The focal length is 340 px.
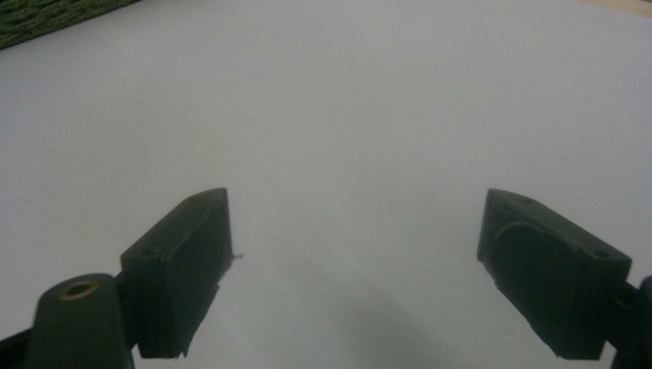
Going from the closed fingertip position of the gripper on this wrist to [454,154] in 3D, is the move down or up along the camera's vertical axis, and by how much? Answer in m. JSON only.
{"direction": "up", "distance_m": 0.024}

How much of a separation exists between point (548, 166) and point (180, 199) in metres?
0.21

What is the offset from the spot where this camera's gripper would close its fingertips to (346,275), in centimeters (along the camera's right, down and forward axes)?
(0.1, 3.5, 4.0)

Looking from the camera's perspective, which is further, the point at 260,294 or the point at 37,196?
the point at 37,196

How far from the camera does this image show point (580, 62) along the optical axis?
0.25m

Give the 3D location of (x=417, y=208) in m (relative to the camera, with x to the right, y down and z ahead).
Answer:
(0.048, 0.012, 0.174)

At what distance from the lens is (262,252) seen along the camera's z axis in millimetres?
161

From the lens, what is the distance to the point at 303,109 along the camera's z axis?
0.23 metres

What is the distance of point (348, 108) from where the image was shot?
228mm

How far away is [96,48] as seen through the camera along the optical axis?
0.965 feet

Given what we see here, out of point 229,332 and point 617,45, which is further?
point 617,45

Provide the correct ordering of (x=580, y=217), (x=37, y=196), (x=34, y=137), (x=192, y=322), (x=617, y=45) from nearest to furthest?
(x=192, y=322), (x=580, y=217), (x=37, y=196), (x=34, y=137), (x=617, y=45)

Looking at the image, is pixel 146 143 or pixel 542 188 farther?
pixel 146 143

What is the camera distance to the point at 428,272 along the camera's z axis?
15.1cm

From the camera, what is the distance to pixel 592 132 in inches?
8.01

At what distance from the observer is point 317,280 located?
151 millimetres

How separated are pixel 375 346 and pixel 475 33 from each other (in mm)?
271

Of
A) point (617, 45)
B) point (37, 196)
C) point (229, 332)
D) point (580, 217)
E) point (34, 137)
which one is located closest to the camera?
point (229, 332)

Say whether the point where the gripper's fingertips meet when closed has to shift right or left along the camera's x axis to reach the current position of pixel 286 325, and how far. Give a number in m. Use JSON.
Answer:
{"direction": "left", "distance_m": 0.025}

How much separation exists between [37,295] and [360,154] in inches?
6.85

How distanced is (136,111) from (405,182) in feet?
0.63

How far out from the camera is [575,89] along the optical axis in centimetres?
23.1

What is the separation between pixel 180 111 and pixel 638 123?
29.8 cm

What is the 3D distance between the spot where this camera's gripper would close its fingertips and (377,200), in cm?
6.8

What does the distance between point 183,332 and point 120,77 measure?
262 millimetres

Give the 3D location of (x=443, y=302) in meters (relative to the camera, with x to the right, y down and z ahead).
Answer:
(0.051, 0.050, 0.143)

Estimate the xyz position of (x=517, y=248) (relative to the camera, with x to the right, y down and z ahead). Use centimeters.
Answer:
(4.7, 1.6, 8.1)
